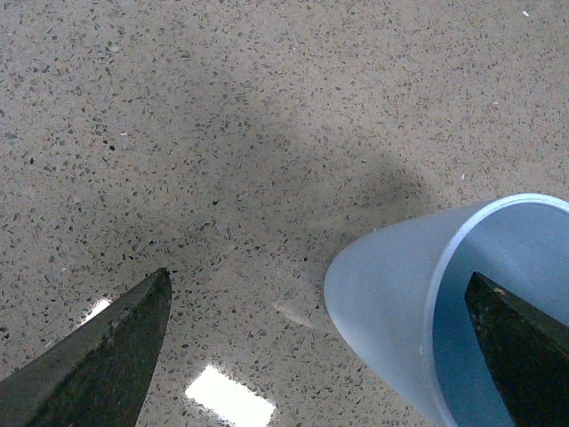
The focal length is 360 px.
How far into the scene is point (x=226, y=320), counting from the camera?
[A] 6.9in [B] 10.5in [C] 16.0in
[A] 6.9in

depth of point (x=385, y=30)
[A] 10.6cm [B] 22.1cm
[B] 22.1cm

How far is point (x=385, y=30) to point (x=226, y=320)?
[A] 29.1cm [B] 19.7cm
[B] 19.7cm

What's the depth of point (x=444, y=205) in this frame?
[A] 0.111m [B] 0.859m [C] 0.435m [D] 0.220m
[D] 0.220m

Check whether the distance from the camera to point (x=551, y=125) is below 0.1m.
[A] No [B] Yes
[A] No

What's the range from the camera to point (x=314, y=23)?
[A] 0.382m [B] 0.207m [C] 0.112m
[B] 0.207m

